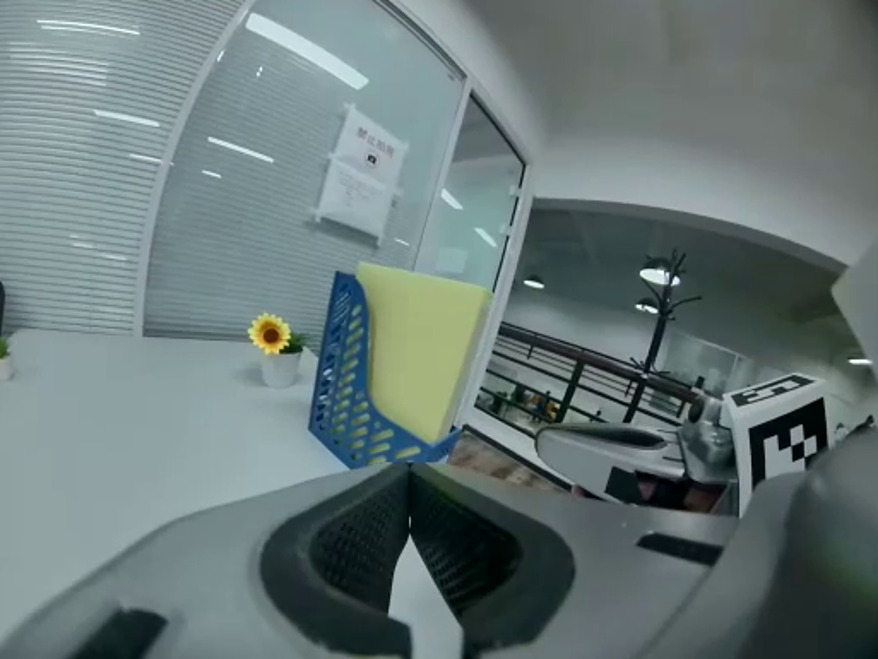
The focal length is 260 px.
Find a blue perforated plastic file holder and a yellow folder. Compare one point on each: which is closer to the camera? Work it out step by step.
Blue perforated plastic file holder: pixel (344, 420), depth: about 41.6 cm
Yellow folder: pixel (425, 319), depth: about 34.1 cm
Comparison: 34.1 < 41.6
Answer: yellow folder
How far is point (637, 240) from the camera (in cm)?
288.7
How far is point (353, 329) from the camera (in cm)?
40.6
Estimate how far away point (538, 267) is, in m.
4.723
